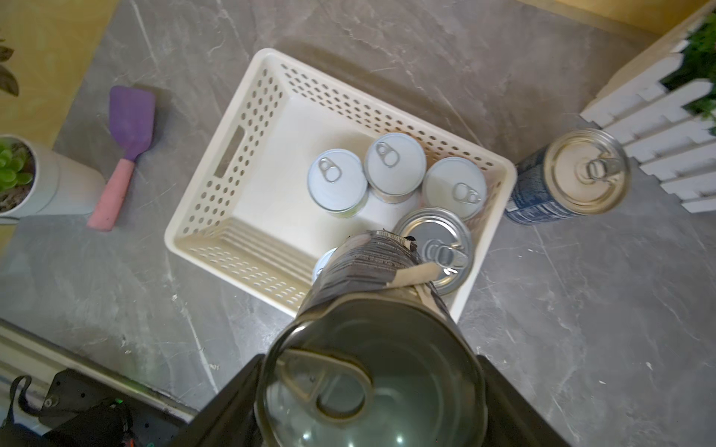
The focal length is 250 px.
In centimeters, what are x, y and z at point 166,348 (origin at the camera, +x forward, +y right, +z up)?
(36.7, -28.9, -16.8)

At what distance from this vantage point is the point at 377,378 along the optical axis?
8.0 centimetres

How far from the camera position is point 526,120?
37.7cm

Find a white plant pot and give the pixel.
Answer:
(39, 182)

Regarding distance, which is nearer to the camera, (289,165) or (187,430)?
(187,430)

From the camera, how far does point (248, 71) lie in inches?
12.26

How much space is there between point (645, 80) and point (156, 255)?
0.674m

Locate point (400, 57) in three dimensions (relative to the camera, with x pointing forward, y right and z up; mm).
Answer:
(391, 56, 244)

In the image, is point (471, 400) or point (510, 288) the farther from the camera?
point (510, 288)

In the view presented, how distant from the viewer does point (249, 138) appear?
35.4 centimetres

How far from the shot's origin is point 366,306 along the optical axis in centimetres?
7.8

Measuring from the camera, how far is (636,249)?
0.354 meters

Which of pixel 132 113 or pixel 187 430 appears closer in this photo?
pixel 187 430

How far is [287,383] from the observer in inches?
3.21

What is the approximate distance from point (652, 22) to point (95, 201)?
870mm

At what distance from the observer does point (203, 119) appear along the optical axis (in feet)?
1.291

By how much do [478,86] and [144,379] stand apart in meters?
0.639

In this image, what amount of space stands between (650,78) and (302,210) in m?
0.445

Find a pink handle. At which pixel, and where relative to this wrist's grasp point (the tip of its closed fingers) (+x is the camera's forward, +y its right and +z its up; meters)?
(113, 195), offset (0.271, -0.367, 0.090)
